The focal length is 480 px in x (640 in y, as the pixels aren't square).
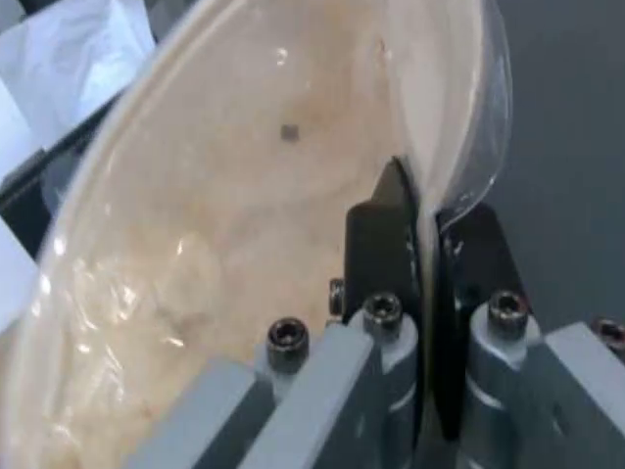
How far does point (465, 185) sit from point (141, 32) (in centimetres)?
43.2

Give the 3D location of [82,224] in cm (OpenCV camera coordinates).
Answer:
(-9.7, -0.4, 21.5)

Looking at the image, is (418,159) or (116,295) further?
(116,295)

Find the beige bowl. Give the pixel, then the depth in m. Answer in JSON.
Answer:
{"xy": [225, 165], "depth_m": 0.205}

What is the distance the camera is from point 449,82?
124 millimetres

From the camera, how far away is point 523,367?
0.087 m

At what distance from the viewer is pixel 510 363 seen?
0.087 metres

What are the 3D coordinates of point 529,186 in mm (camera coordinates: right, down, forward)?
(99, -16, 205)

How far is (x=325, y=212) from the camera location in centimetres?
18.5

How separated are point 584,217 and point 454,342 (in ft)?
0.359

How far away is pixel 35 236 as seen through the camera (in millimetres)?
404

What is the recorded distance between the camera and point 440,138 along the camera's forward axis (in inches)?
4.84

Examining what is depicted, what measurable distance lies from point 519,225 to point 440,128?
0.091m

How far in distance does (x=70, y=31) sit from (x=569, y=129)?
416 mm

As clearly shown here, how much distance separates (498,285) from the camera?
10.0 cm

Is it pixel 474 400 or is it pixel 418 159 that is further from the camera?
pixel 418 159

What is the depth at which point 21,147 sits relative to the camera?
53.5 centimetres

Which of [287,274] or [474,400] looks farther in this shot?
[287,274]
